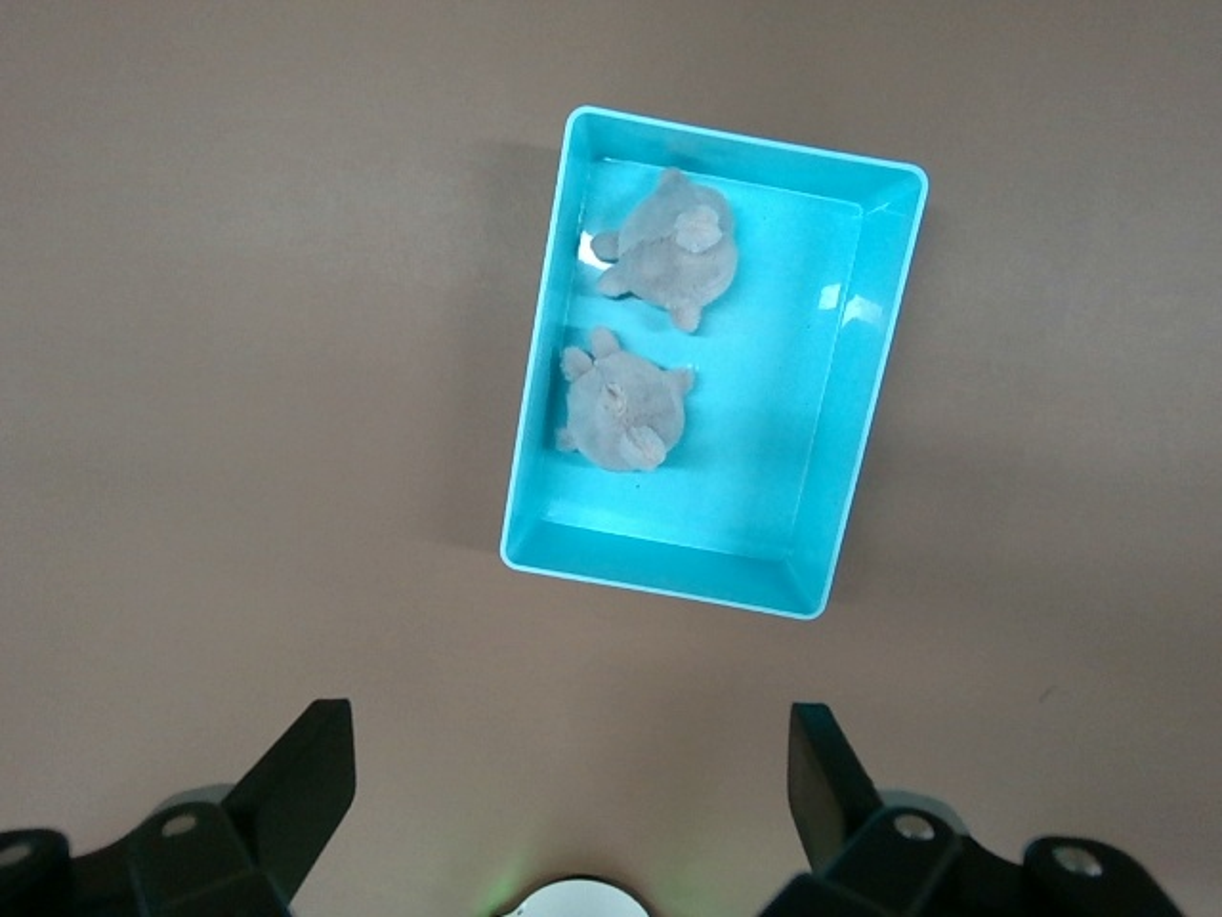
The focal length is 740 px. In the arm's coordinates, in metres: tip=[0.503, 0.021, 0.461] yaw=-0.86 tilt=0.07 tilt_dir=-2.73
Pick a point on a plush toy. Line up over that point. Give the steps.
Plush toy: at (625, 402)
Where the gripper would land: (615, 465)
Offset right in the image ≈ 0.008 m
Offset up in the image ≈ 0.049 m
Image right, in the arm's axes = (cos(yaw), sin(yaw)) = (cos(-0.86), sin(-0.86)) = (0.652, -0.758)
Image up, in the arm's axes = (-sin(yaw), cos(yaw)) = (0.758, 0.652)
Move = offset right · image right + offset up · image up = 0.008 · (0.652, -0.758) + 0.049 · (0.758, 0.652) = (0.042, 0.026) m
New position = tip + move = (0.503, 0.021) + (0.042, 0.026) = (0.545, 0.047) m
Length of the move = √(0.042² + 0.026²) = 0.049 m
Lined up before the move (within 0.02 m)? 0.049 ≥ 0.02, so no
